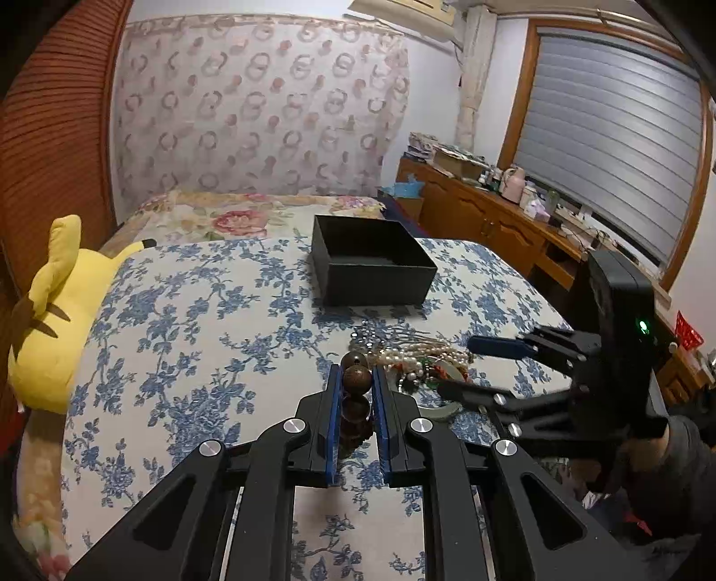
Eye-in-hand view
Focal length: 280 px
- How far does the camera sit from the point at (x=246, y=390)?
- 8.2 inches
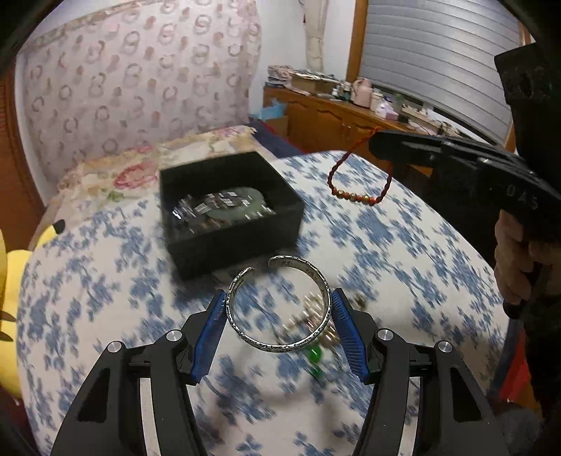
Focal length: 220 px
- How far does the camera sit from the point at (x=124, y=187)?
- 30.6 inches
